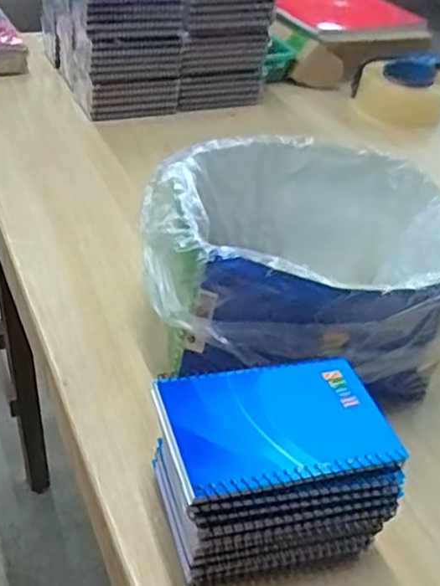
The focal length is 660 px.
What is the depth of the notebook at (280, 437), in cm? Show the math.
Opposite edges: (169, 448), (386, 417)
Physical span: about 13.1 cm
Apparent span = sqrt((386 - 169)^2 + (448 - 417)^2) = 219 px
Depth = focal length * physical span / apparent span = 660 * 13.1 / 219 = 39.5 cm
